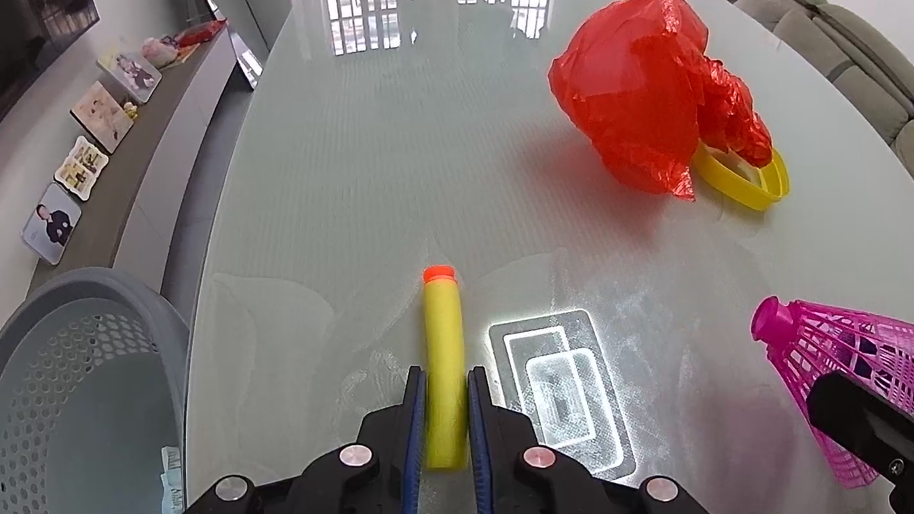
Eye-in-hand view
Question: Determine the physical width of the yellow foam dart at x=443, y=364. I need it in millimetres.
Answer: Somewhere near 12 millimetres.

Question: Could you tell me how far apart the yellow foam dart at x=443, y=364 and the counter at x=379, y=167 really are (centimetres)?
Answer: Around 11 centimetres.

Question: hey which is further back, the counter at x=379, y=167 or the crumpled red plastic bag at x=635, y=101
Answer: That's the counter.

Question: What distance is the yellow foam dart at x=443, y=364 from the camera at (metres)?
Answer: Roughly 0.12 metres from the viewpoint.

